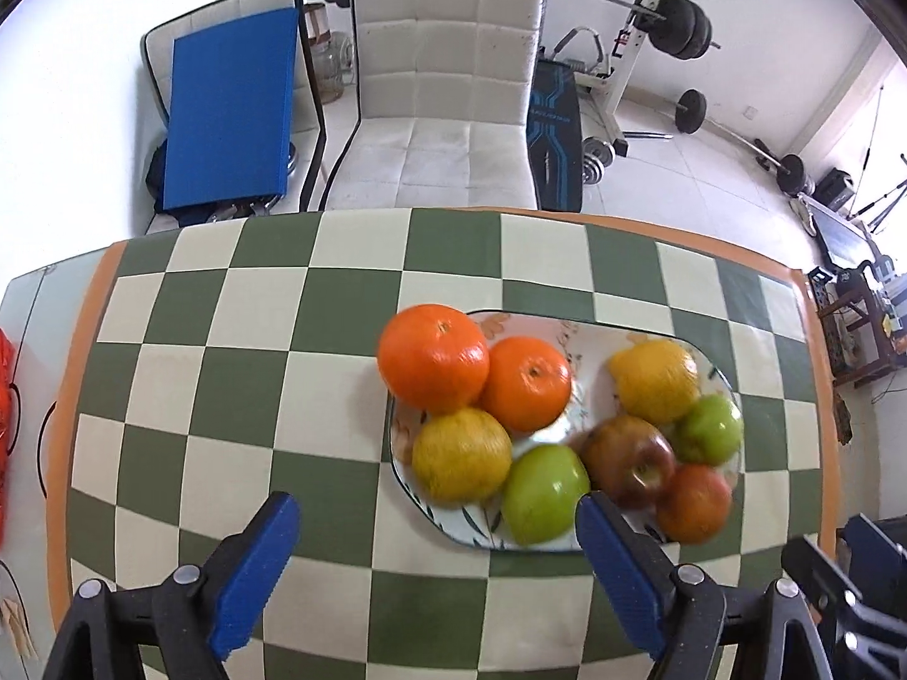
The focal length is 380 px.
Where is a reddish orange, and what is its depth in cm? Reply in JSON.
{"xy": [431, 351], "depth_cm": 19.4}
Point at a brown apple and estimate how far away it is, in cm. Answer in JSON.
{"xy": [628, 458], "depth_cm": 19.7}
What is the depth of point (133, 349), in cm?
27.3
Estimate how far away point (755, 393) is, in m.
0.28
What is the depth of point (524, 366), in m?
0.22
